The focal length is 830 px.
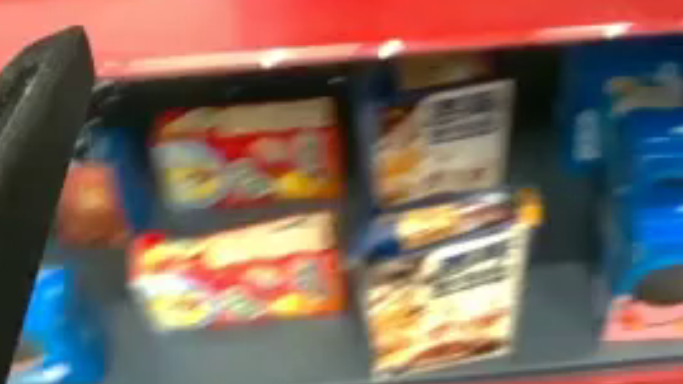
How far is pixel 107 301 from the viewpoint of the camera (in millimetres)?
693

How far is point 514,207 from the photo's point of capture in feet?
1.79

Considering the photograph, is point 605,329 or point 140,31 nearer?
point 140,31

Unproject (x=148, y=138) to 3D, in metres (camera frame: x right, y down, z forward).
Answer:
(-0.161, -0.046, 0.696)

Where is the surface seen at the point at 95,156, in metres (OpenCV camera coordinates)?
(-0.189, -0.029, 0.642)

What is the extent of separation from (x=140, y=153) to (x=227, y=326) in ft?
0.52

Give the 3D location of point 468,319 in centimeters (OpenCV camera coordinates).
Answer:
(8.9, 8.8, 60.3)

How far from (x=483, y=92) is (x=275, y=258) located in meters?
0.20

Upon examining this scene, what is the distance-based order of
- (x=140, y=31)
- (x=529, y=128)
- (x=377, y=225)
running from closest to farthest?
(x=140, y=31) < (x=377, y=225) < (x=529, y=128)

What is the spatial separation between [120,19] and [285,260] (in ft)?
1.07

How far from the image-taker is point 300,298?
2.166 feet

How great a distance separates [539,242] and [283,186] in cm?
21.6

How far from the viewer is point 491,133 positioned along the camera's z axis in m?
0.66

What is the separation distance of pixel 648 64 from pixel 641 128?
0.208 ft

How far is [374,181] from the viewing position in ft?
2.16

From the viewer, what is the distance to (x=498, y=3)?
32.3 cm

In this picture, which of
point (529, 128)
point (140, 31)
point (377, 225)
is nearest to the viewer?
point (140, 31)

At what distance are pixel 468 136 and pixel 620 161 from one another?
11.5cm

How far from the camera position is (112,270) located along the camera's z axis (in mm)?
709

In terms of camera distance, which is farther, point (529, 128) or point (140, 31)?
point (529, 128)

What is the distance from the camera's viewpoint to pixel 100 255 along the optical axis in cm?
71.5

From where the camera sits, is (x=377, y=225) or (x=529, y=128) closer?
(x=377, y=225)

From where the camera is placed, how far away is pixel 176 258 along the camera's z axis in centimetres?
62.3
